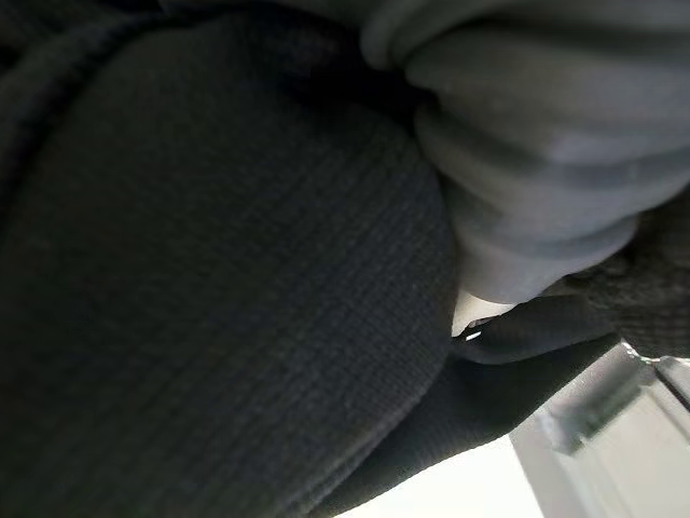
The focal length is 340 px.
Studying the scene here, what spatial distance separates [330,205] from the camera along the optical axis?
59mm

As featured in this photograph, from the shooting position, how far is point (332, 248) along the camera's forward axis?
5.9 centimetres

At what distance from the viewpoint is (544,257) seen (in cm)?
6.3

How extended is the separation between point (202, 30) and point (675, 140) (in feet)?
0.26

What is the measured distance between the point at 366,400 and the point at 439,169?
1.85 inches

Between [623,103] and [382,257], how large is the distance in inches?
1.56

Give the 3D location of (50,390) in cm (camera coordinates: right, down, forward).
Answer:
(-4.3, 1.6, 4.7)

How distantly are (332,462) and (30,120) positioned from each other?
0.08m

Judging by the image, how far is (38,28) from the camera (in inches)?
2.43

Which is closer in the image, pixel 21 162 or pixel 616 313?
pixel 21 162

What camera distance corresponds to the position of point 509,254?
6.4cm

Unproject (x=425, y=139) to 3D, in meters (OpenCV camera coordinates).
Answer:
(0.013, -0.025, 0.060)

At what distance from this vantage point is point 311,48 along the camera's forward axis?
62 millimetres

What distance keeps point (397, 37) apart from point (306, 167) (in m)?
0.03

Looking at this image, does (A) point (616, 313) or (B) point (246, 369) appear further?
(A) point (616, 313)

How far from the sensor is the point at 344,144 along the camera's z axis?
0.202ft

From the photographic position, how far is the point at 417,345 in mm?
70

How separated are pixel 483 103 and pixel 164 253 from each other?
2.08 inches

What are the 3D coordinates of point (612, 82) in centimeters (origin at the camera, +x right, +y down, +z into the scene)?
(3.0, -2.3, 3.8)

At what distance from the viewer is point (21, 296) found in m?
0.05
